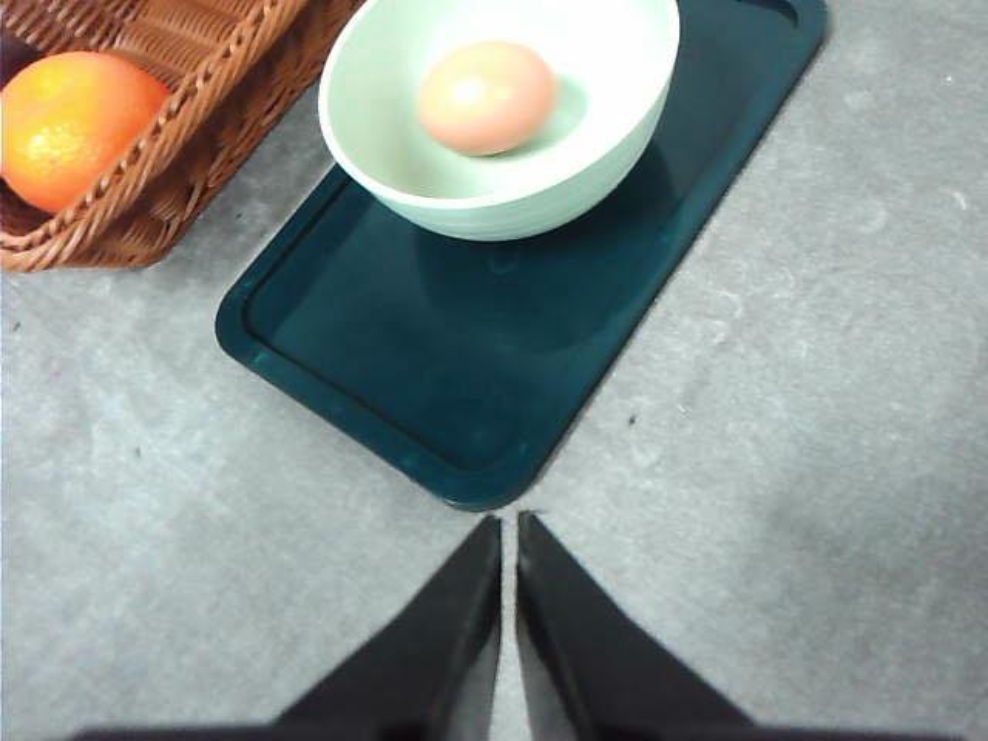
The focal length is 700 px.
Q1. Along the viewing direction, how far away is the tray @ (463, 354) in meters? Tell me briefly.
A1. Approximately 0.27 metres.

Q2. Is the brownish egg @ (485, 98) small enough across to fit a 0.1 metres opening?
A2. yes

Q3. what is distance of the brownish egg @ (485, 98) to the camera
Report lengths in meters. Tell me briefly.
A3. Its depth is about 0.27 metres.

